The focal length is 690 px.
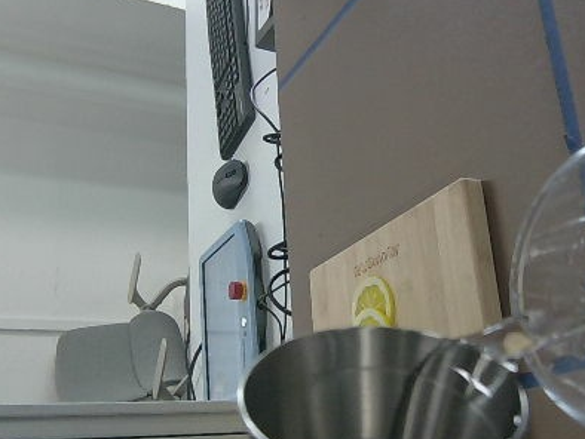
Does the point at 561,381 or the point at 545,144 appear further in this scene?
the point at 545,144

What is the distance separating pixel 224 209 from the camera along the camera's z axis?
1274mm

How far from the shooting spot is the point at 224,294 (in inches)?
45.23

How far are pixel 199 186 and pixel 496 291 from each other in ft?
3.441

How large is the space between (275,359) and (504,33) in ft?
1.165

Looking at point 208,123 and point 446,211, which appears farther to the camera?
point 208,123

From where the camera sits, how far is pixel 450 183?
1.678 feet

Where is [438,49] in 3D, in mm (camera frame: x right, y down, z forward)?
(115, -133, 543)

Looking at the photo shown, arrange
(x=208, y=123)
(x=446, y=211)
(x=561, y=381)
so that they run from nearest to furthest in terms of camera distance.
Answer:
(x=561, y=381), (x=446, y=211), (x=208, y=123)

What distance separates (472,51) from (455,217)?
12.6 centimetres

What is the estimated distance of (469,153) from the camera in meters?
0.495

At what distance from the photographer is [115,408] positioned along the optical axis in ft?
1.968

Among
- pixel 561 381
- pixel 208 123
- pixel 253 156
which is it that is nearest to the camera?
pixel 561 381

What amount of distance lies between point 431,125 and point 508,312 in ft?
0.560

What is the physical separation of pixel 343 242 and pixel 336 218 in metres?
0.029

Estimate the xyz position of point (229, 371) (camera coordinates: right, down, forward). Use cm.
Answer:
(-10.1, 24.4, 110.0)

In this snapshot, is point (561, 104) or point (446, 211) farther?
point (446, 211)

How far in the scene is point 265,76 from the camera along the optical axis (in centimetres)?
115.8

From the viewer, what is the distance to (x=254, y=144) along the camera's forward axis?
1.176 m

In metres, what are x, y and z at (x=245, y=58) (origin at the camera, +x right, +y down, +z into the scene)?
(-0.082, -0.286, 1.242)

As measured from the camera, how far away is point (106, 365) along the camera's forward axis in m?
2.344

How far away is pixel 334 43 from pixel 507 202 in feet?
1.060

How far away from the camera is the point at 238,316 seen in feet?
3.576
